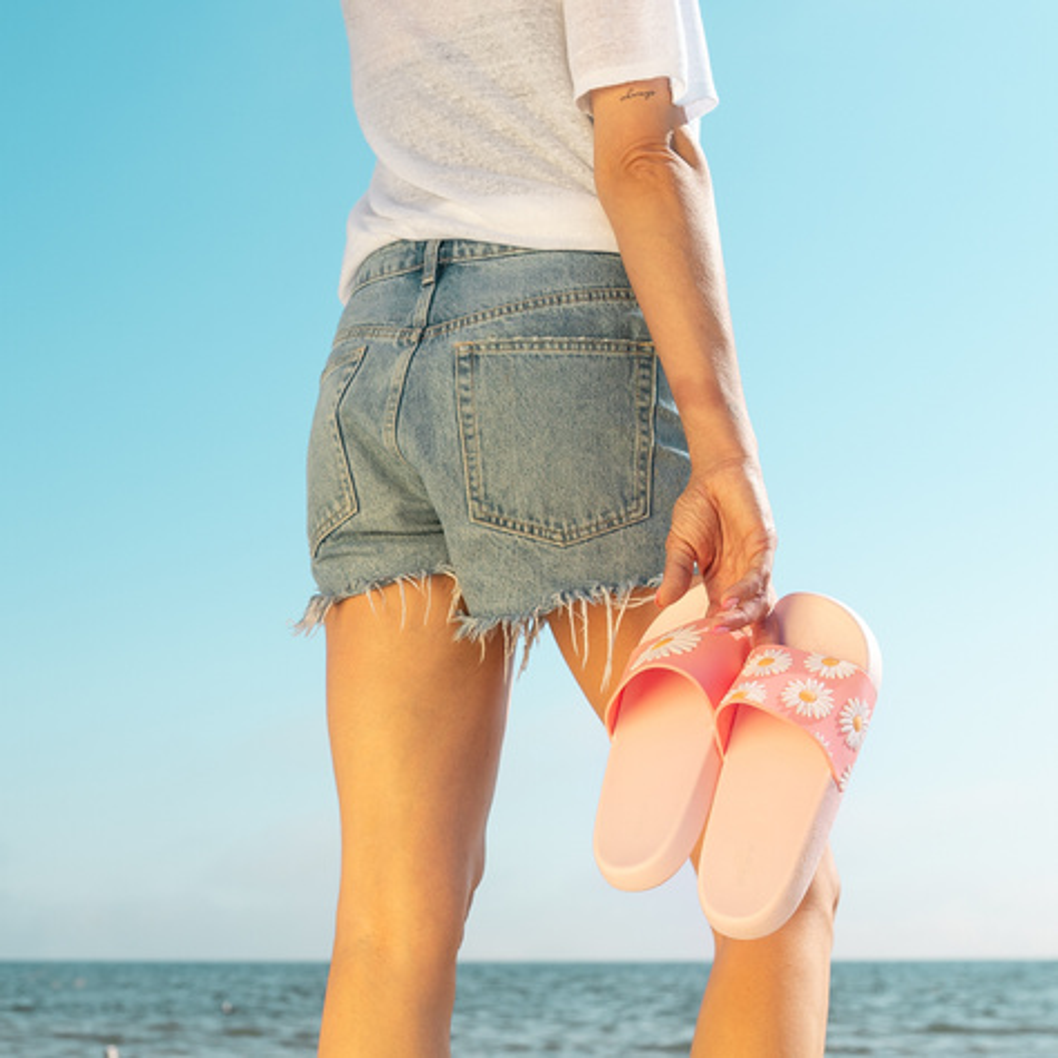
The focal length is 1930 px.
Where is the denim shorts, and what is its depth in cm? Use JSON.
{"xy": [494, 436], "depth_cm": 155.5}
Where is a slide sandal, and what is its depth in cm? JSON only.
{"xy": [784, 762], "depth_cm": 143.2}
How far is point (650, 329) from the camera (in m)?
1.538
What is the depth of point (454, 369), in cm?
156.3
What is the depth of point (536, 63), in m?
1.650
